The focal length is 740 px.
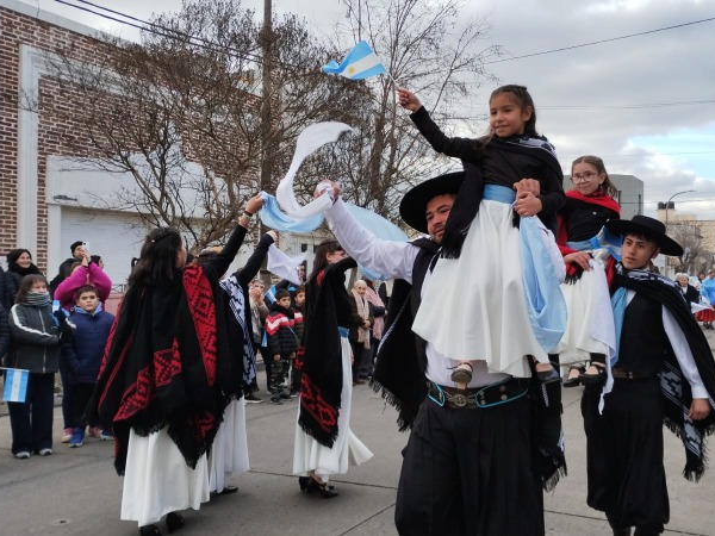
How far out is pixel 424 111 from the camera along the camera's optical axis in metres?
2.95

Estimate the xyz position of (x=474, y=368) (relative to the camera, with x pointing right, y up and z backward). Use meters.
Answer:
(0.46, -0.39, -2.86)

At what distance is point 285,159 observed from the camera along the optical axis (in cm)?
1209

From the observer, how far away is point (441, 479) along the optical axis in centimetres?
287

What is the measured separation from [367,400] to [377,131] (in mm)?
7130

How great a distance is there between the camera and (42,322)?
23.8 feet

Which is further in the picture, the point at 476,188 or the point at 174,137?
the point at 174,137

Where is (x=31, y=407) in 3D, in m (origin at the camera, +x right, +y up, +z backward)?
(-3.15, -1.36, -7.38)

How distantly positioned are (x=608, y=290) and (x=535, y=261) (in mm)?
1218

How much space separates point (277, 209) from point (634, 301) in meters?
1.98

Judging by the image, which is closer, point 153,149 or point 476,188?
point 476,188

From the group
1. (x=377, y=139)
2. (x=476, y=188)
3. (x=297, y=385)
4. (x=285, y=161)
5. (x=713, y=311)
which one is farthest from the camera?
(x=377, y=139)

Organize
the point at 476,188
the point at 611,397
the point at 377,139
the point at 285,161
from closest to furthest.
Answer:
1. the point at 476,188
2. the point at 611,397
3. the point at 285,161
4. the point at 377,139

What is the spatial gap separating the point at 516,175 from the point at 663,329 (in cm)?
161

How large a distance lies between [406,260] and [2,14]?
12.5 m

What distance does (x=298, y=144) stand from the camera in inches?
127

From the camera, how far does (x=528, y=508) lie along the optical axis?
9.22ft

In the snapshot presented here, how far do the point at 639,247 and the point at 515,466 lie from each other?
69.4 inches

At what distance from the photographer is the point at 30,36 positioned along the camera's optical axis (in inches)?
530

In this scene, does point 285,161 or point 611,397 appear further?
point 285,161

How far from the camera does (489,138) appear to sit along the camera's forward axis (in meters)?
3.01

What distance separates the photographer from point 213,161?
12.6 meters

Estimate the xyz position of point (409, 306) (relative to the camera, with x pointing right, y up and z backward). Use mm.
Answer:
(230, -171, -3260)
